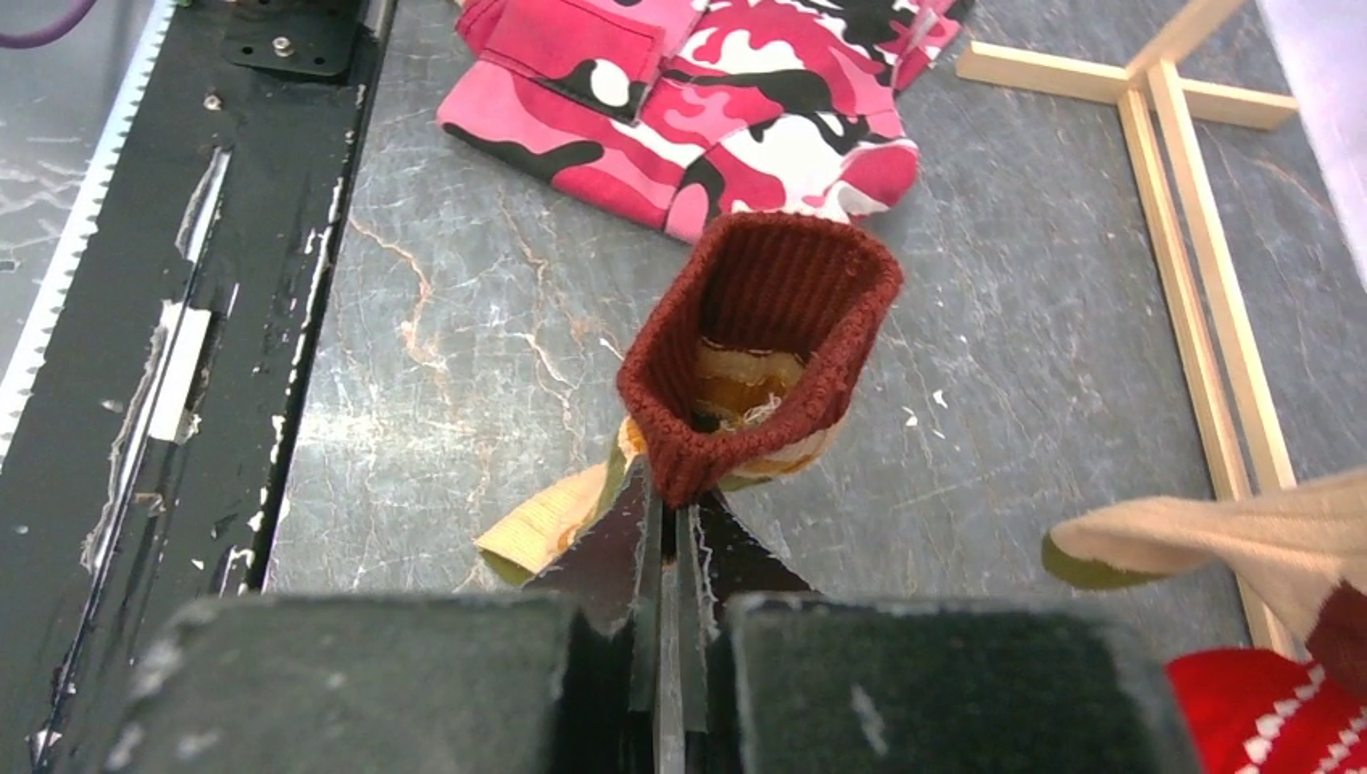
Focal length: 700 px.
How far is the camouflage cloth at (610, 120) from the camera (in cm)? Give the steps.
True size ≈ 28.5 cm
Opposite edges: (439, 120), (898, 120)
Size in pixels = 898 - 439 = 459 px
Distance = focal length × true size / size in pixels = 700 × 28.5 / 459 = 43.5 cm
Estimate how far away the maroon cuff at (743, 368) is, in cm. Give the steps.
True size ≈ 5.7 cm
Opposite edges: (661, 494), (839, 224)
Size in pixels = √((839 - 661)² + (494 - 224)²) = 323 px
Distance = focal length × true size / size in pixels = 700 × 5.7 / 323 = 12.4 cm
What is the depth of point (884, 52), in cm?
47.6
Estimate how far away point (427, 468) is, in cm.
35.1
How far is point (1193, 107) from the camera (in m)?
0.533
